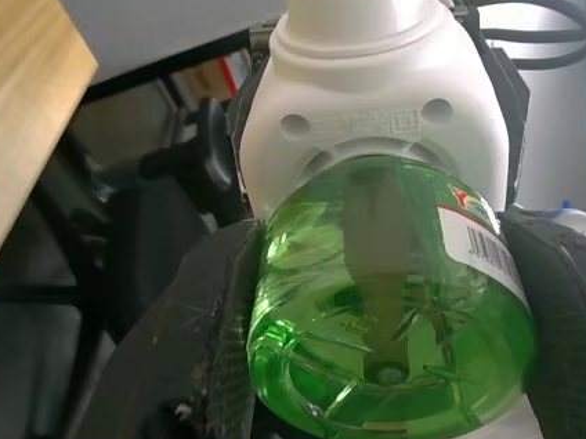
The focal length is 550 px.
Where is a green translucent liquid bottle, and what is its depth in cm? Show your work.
Location: (391, 337)
Endpoints: (259, 281), (533, 328)
Apparent size = √((533 - 259)² + (328 - 281)²) = 278 px
Real size ≈ 3.9 cm
Distance = focal length × real size / apparent size = 550 × 3.9 / 278 = 7.7 cm
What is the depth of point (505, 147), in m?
0.105
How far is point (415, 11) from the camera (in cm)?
9.7
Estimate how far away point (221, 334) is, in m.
0.067
